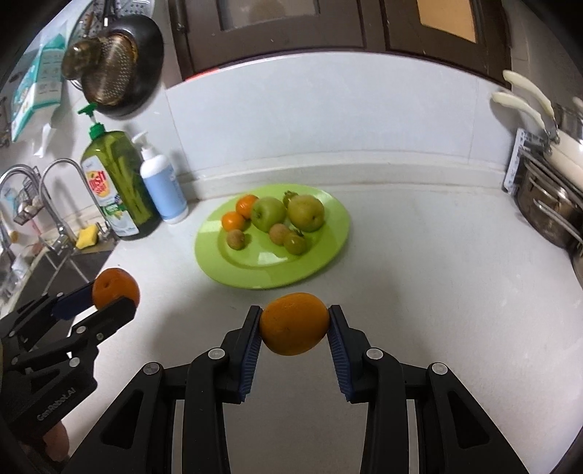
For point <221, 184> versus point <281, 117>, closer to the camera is point <281, 117>.
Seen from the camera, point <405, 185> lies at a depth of 0.386m.
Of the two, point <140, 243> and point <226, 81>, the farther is point <140, 243>.
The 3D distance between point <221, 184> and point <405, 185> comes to 0.361m.
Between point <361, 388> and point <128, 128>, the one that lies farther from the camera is point <128, 128>.
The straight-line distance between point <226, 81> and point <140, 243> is 0.339m.
